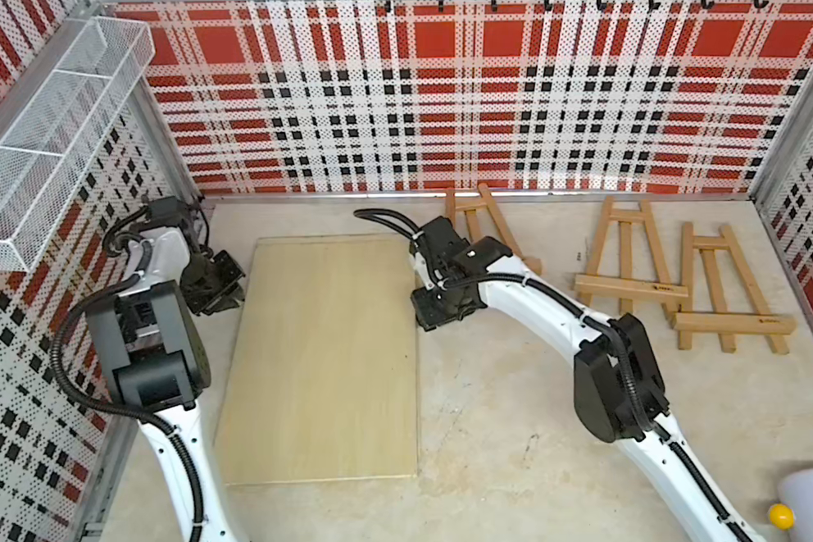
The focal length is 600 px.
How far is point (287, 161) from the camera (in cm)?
122.5
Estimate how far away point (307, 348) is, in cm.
99.2
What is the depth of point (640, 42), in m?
1.017
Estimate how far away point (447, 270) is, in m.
0.800
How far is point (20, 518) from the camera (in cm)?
78.0
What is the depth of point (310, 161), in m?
1.224
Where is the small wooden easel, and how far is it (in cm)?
(779, 328), 98.8 cm
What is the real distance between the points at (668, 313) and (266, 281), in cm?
71.5
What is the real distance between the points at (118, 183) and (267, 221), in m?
0.293
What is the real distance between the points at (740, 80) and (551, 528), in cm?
82.7
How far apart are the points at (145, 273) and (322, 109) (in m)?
0.544
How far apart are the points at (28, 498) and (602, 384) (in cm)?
76.3
